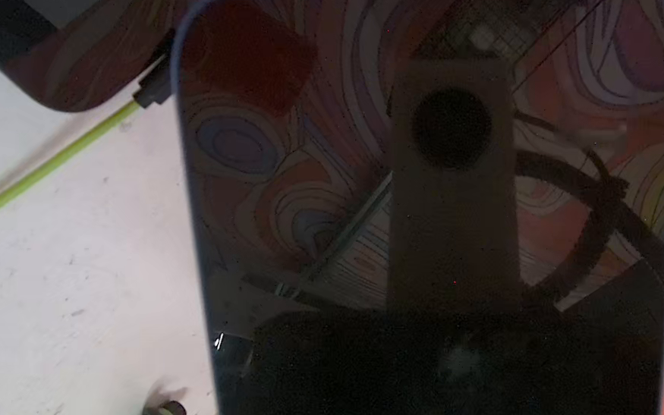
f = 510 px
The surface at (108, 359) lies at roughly 0.205 metres from the camera.
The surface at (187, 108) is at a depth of 0.080 metres.
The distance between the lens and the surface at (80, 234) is 0.169 metres.
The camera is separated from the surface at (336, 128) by 0.075 metres.
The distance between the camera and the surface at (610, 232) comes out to 0.068 metres.
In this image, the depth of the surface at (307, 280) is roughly 0.080 metres.
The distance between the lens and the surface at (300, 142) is 0.077 metres.
